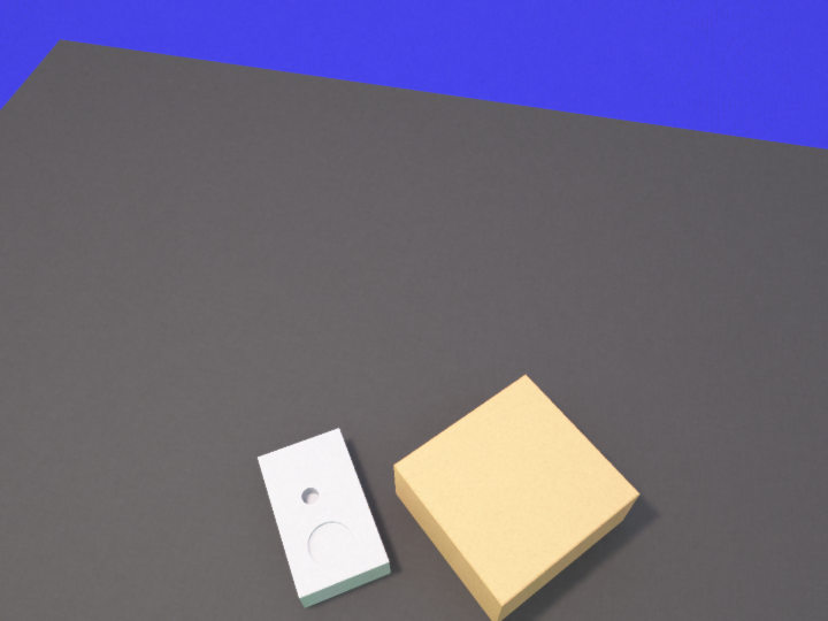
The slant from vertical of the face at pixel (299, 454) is 90°.
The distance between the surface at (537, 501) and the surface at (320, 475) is 126 mm.
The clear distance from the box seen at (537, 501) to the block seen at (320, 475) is 20 mm.
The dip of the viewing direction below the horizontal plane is 55°.
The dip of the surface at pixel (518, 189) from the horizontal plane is 0°.
